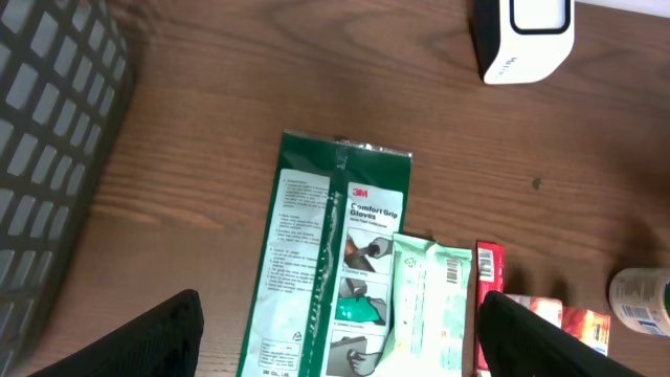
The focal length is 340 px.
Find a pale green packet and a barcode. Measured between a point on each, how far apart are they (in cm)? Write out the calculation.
Pale green packet: pixel (431, 268), depth: about 32.8 cm
Barcode: pixel (485, 252), depth: about 35.5 cm
Offset in the image plane: about 6.4 cm
Depth offset = 35.5 - 32.8 = 2.7 cm
Distance = sqrt(offset in the image plane^2 + depth offset^2) = sqrt(6.4^2 + 2.7^2) = 6.9 cm
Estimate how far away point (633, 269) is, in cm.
35.4
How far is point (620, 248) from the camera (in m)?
0.381
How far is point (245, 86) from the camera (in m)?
0.370
